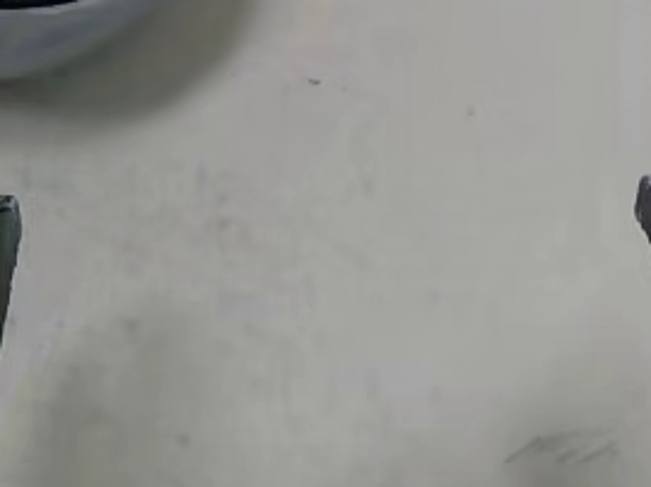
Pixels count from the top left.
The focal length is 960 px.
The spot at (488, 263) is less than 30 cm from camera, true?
yes
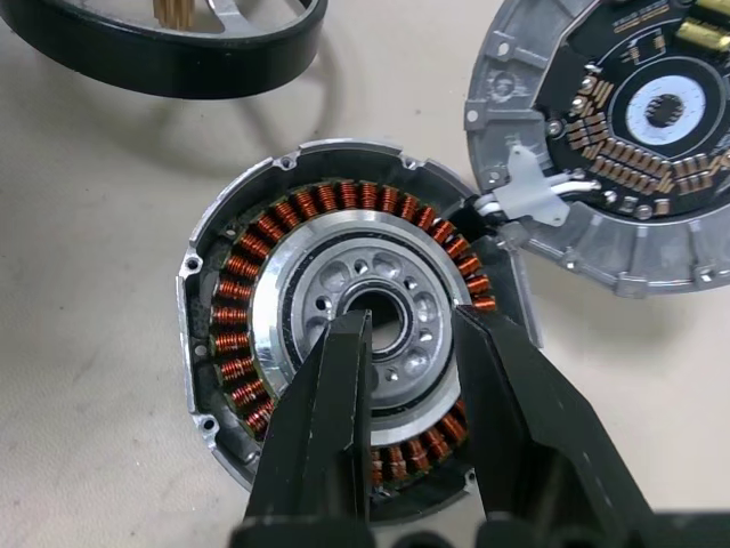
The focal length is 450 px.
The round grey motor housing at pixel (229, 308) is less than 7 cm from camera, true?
no
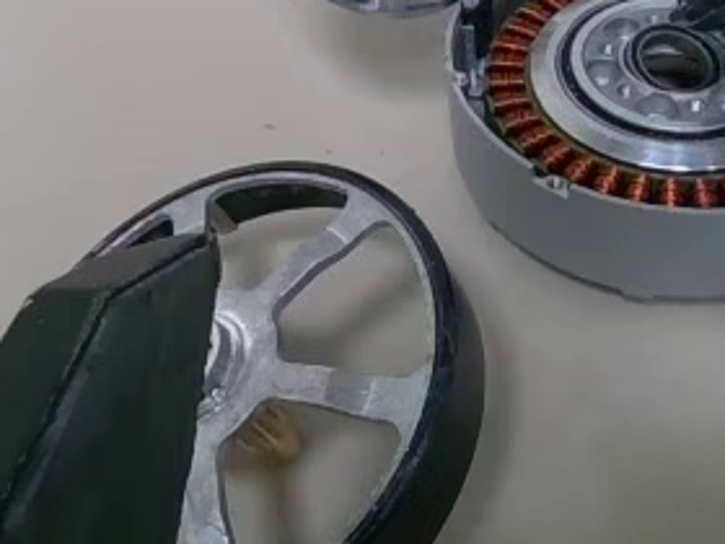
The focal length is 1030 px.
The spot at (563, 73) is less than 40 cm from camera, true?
yes
